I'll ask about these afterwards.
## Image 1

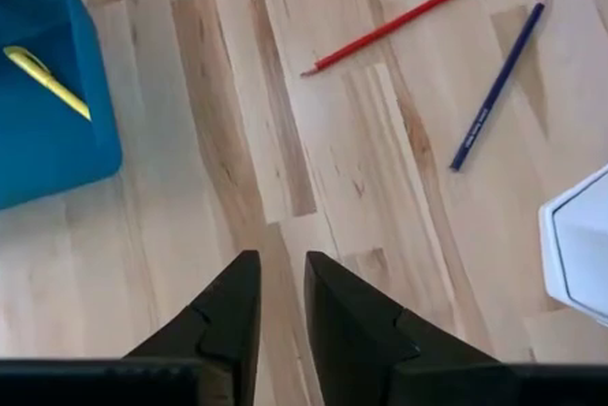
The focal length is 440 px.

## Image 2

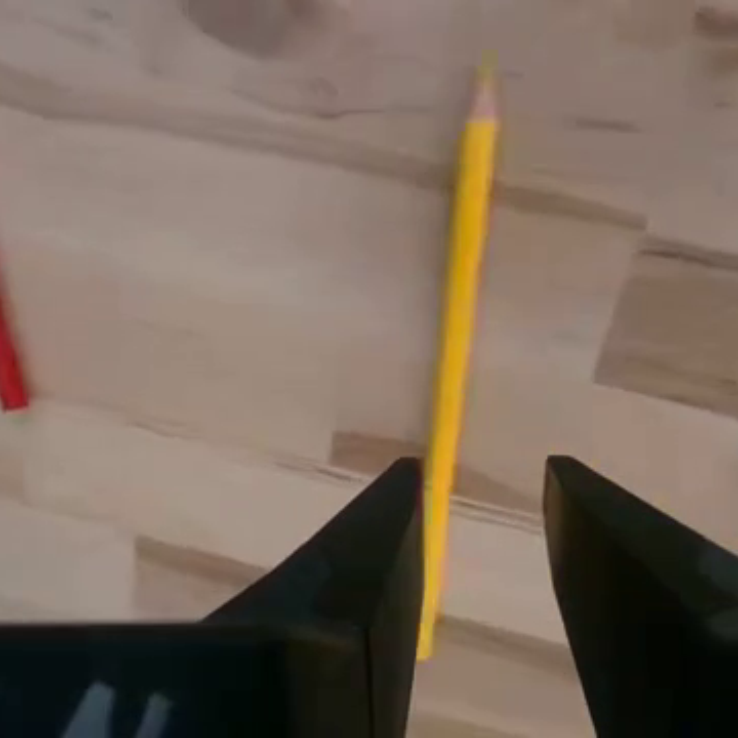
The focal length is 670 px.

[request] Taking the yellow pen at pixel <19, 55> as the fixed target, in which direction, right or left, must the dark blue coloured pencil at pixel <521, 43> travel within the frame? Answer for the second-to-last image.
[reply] left
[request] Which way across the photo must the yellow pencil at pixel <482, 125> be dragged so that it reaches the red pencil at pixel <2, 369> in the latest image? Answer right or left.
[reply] left
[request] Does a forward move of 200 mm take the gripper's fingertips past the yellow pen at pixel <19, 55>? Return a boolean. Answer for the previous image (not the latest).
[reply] false
